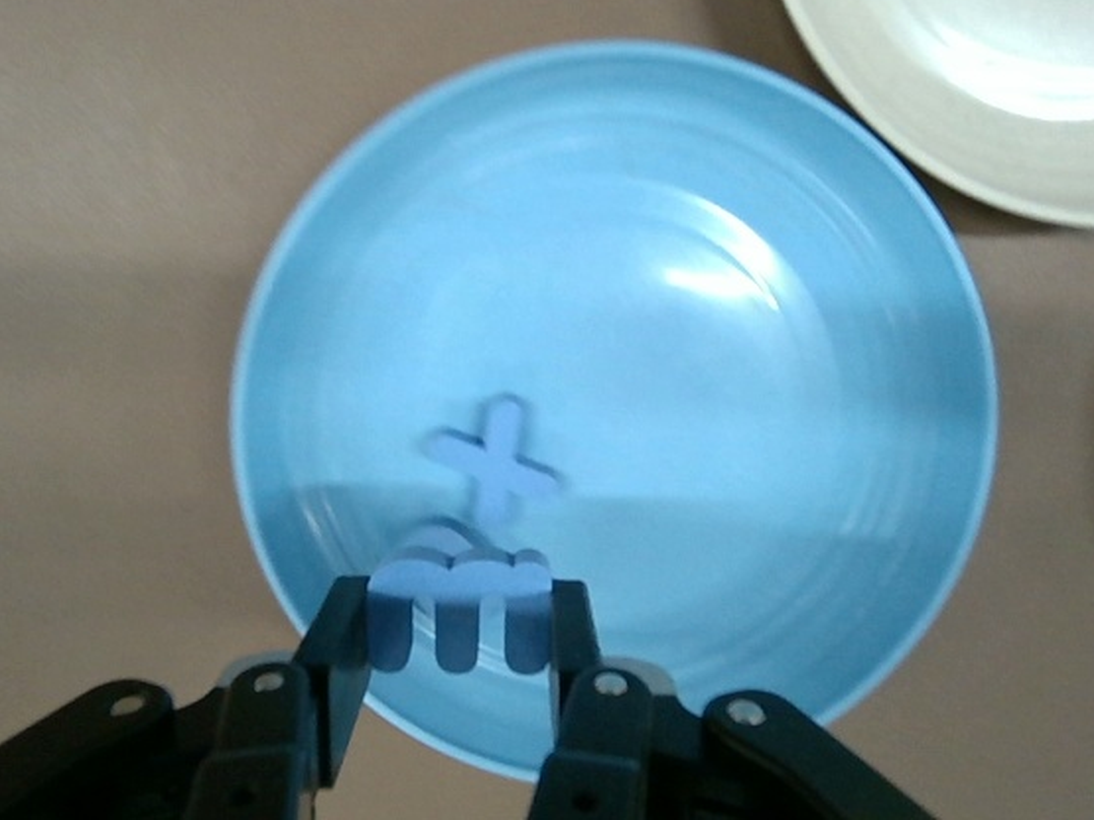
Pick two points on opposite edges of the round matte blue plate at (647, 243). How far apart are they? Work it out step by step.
Physical size ≈ 19.2 cm
Edge pixels: (254, 289), (994, 441)
Size in pixels = sqrt((994 - 254)^2 + (441 - 289)^2) = 755 px
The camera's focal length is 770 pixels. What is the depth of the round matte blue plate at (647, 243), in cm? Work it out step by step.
Depth = focal length * physical size / size in pixels = 770 * 19.2 / 755 = 19.6 cm
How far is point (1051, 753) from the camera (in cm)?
23.7
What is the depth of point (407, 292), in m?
0.213
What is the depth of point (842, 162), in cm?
19.3
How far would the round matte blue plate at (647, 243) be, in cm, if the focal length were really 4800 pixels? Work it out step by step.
Depth = focal length * physical size / size in pixels = 4800 * 19.2 / 755 = 122.1 cm
